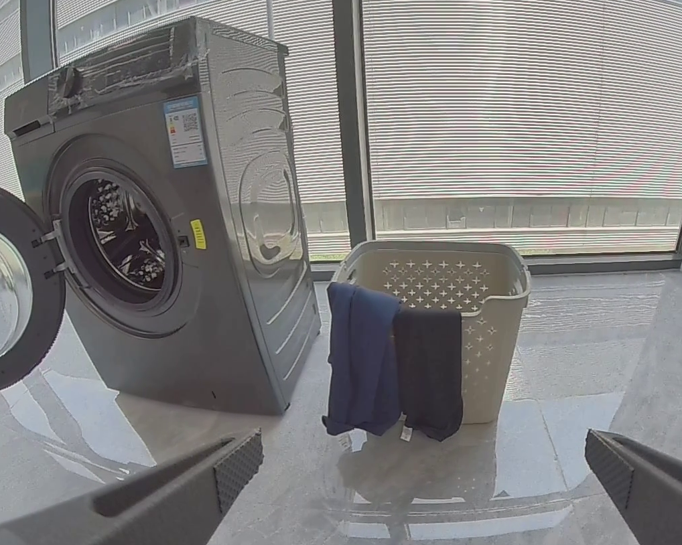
The distance from the camera to pixel (494,88) is 105.3 cm.
Between pixel (179,321) and the clothes at (386,376), the one lying at greater depth is pixel (179,321).
The 3D distance between pixel (321,135) and the clothes at (386,376) comes to 92.4 cm.
Between pixel (238,292) and pixel (630,245), the greater distance from the camera belongs to pixel (630,245).
The difference in camera distance, pixel (465,193) minus pixel (228,59), is 70.5 cm.
From where the picture was taken, pixel (321,135) is about 121.8 cm away.
